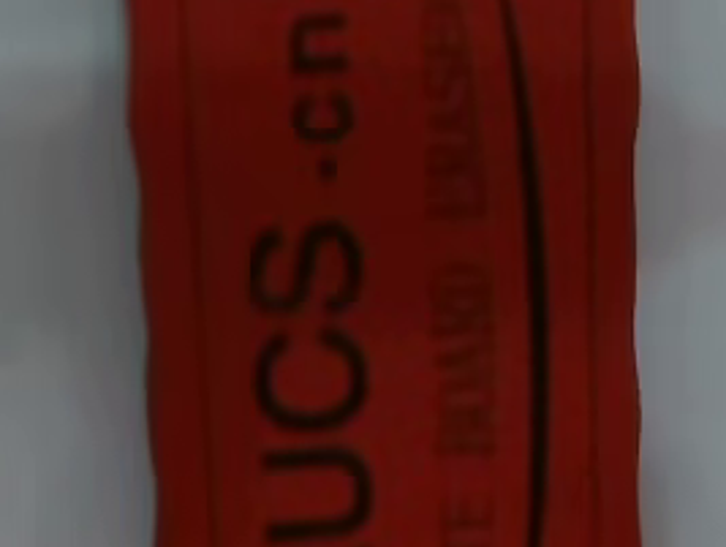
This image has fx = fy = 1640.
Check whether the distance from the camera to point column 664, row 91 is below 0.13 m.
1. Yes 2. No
2

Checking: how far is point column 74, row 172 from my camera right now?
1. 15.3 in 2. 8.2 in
2

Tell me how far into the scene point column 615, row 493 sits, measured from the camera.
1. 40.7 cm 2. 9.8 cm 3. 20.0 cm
3

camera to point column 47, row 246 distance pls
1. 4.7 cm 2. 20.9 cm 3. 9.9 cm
2

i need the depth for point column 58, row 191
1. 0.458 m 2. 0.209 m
2

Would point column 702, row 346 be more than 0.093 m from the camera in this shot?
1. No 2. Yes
2

